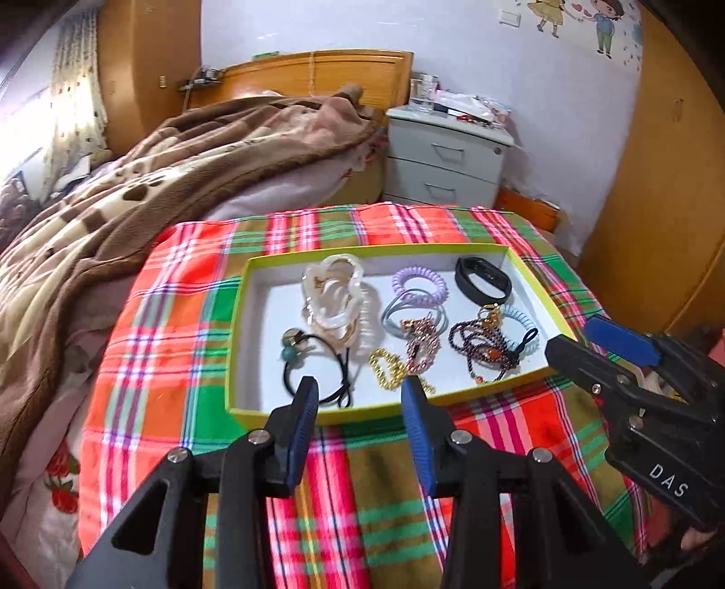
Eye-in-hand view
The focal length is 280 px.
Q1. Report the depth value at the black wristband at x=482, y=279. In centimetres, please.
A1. 28.4

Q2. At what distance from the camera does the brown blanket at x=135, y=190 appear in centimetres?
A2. 50.4

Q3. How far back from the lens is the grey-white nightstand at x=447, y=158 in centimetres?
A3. 75.2

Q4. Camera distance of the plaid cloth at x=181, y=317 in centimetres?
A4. 23.1

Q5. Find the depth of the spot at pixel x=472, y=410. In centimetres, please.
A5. 18.5

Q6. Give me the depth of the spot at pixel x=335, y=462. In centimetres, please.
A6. 15.9

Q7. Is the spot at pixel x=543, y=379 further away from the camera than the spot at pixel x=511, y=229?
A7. no

